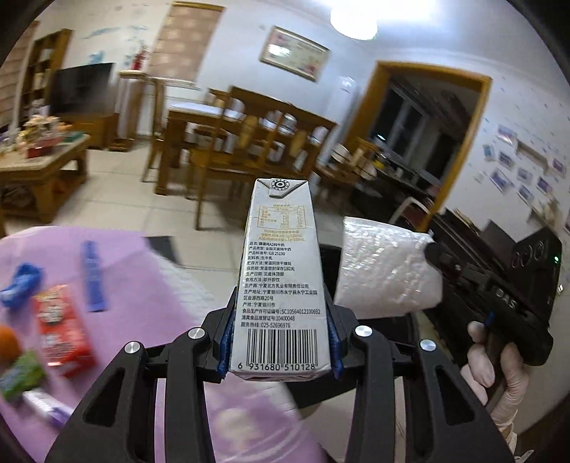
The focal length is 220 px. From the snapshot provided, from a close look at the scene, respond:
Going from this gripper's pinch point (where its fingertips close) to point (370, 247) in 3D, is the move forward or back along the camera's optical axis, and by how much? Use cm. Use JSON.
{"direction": "forward", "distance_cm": 5.0}

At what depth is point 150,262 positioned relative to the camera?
0.754 feet

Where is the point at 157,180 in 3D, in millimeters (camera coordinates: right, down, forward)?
(-1045, -496, 1632)

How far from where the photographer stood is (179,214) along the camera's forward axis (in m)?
1.550

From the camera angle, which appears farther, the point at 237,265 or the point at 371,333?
the point at 237,265

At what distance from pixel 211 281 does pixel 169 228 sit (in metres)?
0.535

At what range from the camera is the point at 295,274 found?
0.274 ft

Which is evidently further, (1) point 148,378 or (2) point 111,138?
(2) point 111,138

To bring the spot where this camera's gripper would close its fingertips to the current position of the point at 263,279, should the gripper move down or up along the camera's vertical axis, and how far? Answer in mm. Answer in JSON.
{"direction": "up", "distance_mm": 20}

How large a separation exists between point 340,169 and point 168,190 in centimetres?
207.6

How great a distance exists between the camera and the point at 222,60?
88.87 inches

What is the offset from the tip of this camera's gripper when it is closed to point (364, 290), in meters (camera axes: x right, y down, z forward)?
(0.071, 0.009, 0.041)

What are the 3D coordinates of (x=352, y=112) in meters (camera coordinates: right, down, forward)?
(1.199, -2.063, 3.036)

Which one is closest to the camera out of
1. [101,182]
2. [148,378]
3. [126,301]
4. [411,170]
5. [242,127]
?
[148,378]

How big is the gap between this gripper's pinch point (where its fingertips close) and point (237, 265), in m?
1.254

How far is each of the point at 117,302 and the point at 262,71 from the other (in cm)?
342.1

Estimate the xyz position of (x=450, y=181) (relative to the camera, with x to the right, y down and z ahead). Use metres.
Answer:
(1.633, -0.547, 1.581)

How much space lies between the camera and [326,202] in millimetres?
2892

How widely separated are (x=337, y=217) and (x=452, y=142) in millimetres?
3843

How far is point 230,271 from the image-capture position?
128.4 cm

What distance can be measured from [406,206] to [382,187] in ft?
1.377

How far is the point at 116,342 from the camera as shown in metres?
0.149

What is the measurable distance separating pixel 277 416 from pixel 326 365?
14.3 cm

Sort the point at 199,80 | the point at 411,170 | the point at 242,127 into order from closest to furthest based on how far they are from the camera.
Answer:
the point at 242,127
the point at 199,80
the point at 411,170

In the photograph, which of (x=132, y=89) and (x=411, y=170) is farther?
(x=411, y=170)

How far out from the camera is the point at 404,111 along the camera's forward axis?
3327 millimetres

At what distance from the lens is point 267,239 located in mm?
95
